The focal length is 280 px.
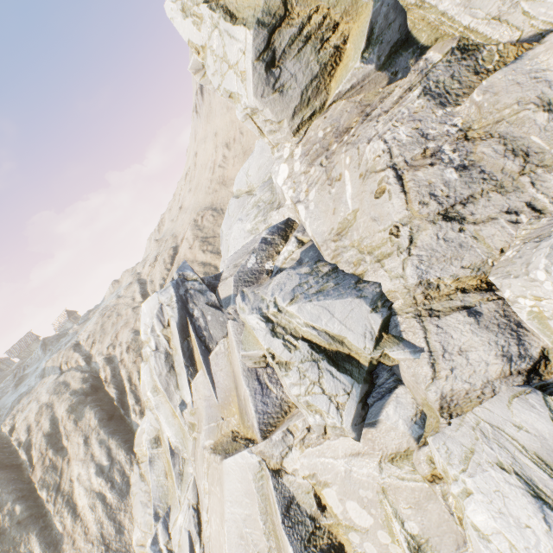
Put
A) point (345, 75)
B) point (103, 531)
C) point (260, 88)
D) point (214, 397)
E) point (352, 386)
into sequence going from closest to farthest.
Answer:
point (352, 386) → point (345, 75) → point (260, 88) → point (214, 397) → point (103, 531)

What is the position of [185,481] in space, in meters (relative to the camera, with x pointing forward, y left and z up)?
(13.51, 4.45, -10.03)

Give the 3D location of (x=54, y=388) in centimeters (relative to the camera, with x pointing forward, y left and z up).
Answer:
(2727, 2194, -1103)

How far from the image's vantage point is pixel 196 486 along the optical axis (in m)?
13.0

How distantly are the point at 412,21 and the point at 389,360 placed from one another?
11249 mm

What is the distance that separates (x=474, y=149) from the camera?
7996 millimetres

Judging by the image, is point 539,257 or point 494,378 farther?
point 494,378

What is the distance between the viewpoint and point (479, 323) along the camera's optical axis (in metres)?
7.33

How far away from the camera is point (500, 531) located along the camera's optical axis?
19.6 ft

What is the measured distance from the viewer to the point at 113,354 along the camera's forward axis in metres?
26.4

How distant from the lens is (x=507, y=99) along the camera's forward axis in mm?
7551

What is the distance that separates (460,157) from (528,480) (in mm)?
8207

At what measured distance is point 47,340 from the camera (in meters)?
50.6

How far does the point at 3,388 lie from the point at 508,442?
62578mm

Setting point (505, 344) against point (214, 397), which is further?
point (214, 397)

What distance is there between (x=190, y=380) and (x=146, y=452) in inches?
303

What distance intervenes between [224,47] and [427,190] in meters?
9.97

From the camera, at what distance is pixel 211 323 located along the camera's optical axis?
13.3 metres

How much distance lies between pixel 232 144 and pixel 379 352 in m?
37.5

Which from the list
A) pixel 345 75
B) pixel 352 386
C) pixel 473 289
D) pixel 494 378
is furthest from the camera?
pixel 345 75

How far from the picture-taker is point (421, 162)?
28.3 feet

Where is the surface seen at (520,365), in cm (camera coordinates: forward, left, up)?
(676, -597, -216)

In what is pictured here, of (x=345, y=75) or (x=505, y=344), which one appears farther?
(x=345, y=75)
